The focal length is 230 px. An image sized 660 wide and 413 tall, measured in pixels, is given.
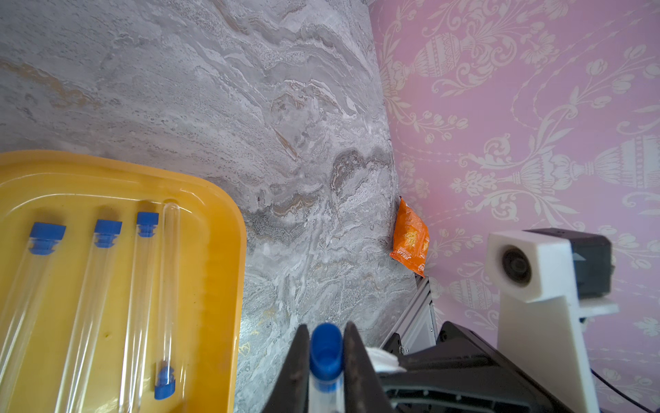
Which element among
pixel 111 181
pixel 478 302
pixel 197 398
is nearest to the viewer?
pixel 111 181

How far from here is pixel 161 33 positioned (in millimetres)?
230

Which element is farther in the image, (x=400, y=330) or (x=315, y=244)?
(x=400, y=330)

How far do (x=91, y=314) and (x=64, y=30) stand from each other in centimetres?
21.0

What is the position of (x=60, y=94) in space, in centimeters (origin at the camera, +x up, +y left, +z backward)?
(7.9, 20.7, -17.9)

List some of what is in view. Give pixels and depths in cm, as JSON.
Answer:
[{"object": "held tube", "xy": [326, 361], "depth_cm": 8.8}]

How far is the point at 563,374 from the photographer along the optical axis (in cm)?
11.8

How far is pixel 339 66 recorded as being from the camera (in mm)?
433

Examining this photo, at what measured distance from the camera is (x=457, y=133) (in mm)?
538

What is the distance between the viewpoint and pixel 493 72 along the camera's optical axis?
0.469m

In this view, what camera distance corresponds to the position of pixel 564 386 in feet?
0.386

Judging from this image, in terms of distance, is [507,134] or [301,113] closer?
[301,113]

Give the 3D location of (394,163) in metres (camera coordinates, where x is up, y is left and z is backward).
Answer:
(0.089, -0.163, -0.563)

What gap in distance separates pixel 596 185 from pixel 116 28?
715 millimetres

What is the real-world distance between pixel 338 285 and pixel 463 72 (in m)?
0.494

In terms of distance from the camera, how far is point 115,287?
19.1cm

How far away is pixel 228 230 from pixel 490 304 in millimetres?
659

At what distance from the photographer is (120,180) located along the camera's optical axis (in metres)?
0.178
